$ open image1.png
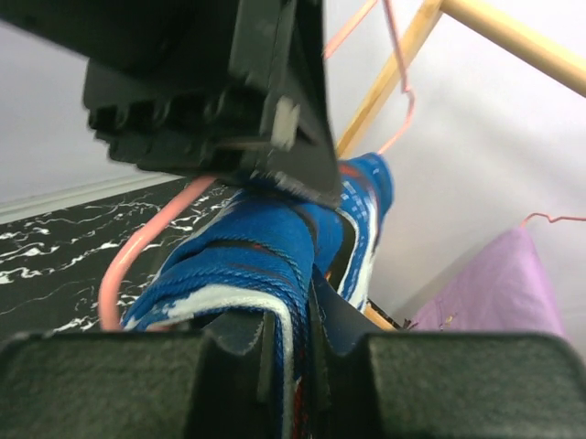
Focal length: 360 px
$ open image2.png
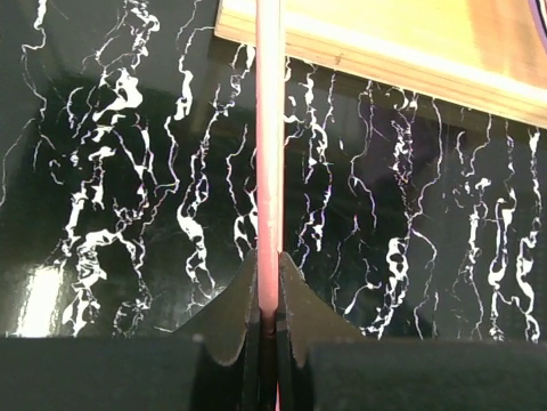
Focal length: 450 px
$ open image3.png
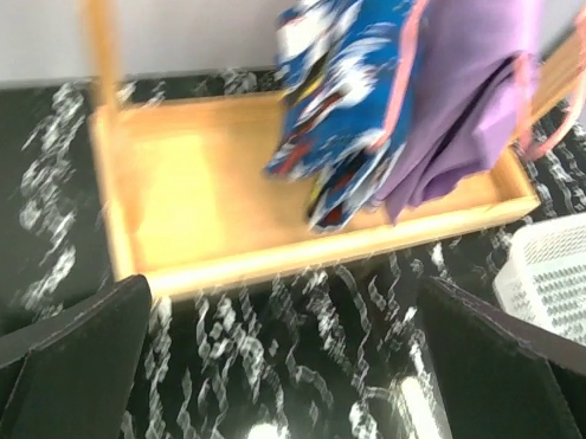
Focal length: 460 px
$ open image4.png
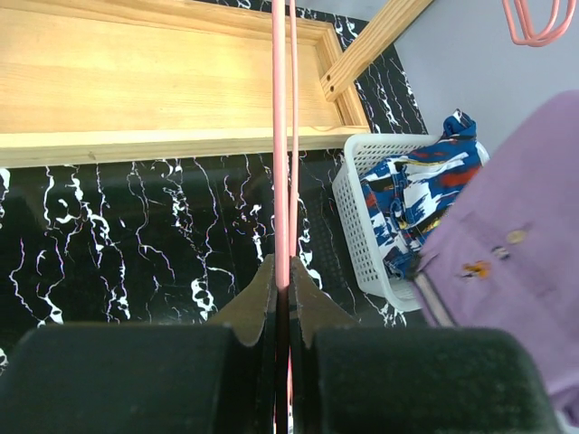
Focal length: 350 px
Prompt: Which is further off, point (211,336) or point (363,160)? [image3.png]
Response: Point (211,336).

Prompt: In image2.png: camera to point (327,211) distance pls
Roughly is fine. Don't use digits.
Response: Forty-six centimetres.

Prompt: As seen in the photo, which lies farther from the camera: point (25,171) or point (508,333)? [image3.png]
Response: Point (25,171).

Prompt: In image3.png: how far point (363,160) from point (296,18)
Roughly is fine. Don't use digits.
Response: Twenty centimetres.

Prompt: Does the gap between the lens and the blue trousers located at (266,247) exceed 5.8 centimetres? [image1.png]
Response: Yes.

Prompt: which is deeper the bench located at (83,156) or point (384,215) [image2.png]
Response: Point (384,215).

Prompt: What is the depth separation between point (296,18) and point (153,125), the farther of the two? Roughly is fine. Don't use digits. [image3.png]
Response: Thirteen centimetres.

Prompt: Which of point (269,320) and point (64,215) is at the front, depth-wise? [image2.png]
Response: Point (269,320).

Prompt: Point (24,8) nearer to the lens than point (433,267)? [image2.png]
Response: Yes.

